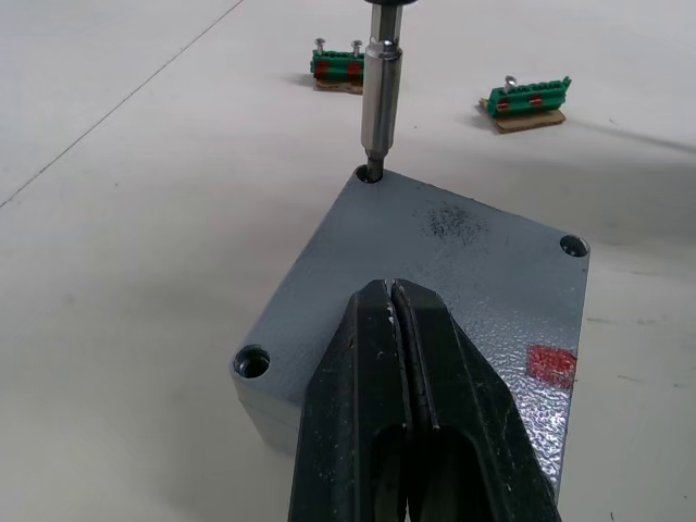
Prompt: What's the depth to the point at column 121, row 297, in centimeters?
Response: 16.6 centimeters

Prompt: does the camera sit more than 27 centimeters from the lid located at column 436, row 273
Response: no

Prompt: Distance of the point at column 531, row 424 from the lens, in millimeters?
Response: 89 millimeters

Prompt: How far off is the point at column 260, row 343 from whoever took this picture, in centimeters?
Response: 10.0 centimeters

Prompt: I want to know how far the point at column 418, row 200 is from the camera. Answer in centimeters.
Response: 12.7 centimeters

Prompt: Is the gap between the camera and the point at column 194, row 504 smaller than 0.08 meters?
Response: no

